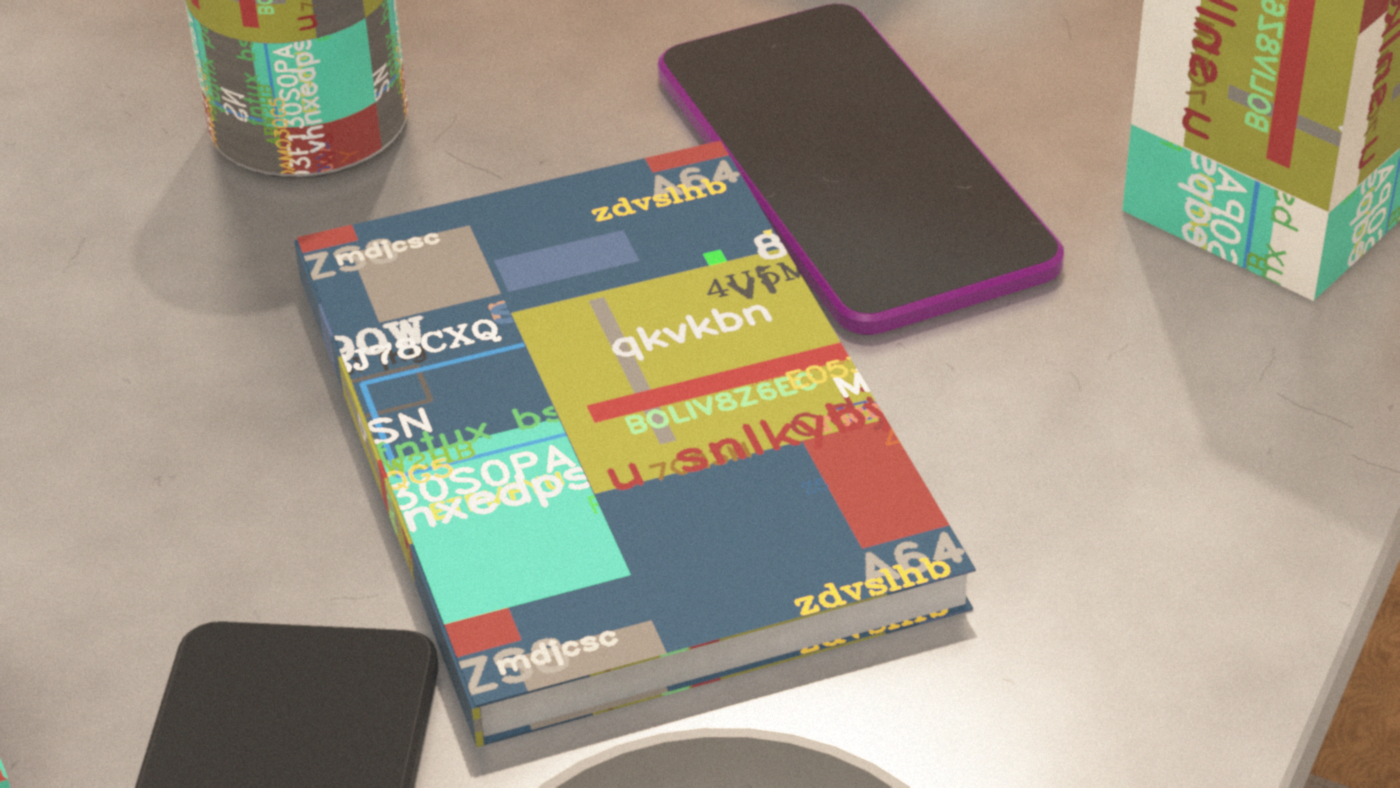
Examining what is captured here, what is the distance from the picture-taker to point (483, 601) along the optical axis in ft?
2.334

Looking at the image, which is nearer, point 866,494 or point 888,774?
point 888,774

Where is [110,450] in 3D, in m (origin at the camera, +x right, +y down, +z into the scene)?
(-0.171, 0.016, 0.782)

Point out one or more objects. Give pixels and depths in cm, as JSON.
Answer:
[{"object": "phone", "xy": [860, 169], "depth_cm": 85.9}]

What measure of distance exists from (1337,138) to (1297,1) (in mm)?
43

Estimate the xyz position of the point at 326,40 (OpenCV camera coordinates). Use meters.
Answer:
(-0.116, -0.110, 0.839)

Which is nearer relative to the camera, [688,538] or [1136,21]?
[688,538]

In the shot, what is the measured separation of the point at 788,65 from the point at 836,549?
235 mm

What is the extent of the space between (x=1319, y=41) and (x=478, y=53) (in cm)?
30.0

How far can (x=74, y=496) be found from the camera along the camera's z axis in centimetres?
76.8

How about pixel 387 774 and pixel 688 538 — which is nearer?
pixel 387 774

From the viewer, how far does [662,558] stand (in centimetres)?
72.2

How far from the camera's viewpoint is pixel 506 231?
0.828 metres

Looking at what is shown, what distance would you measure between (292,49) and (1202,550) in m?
0.319

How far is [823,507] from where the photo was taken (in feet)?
2.411

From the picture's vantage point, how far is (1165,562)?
2.423 feet

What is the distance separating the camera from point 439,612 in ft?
2.329

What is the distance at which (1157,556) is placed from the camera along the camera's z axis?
0.740 metres
